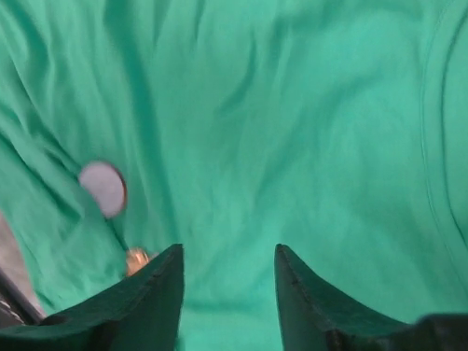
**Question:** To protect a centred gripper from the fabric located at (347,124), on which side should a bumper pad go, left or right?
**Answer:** Right

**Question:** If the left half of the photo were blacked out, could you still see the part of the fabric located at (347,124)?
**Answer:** Yes

